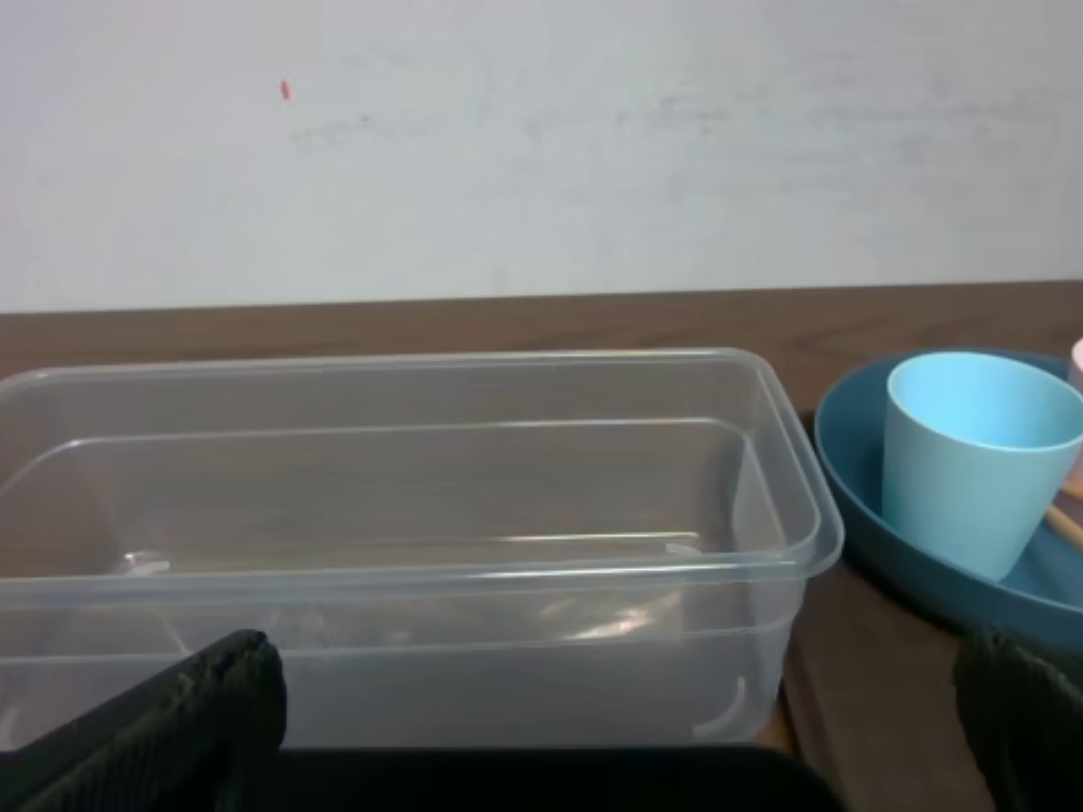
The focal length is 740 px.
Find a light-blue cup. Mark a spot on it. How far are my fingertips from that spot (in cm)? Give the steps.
Where the fingertips would meet: at (609, 666), depth ≈ 9.5 cm
Light-blue cup: at (989, 420), depth ≈ 32.4 cm
Forward = object depth − fingertip depth = 32.4 − 9.5 = 22.9 cm
Right of the fingertips ≈ 16.6 cm
Down from the fingertips ≈ -2.8 cm
Straight-line distance = √(forward² + right² + down²) = √(22.9² + 16.6² + (-2.8)²) = 28.4 cm
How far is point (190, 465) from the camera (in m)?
0.329
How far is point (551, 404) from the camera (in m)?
0.320
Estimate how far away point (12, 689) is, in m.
0.227
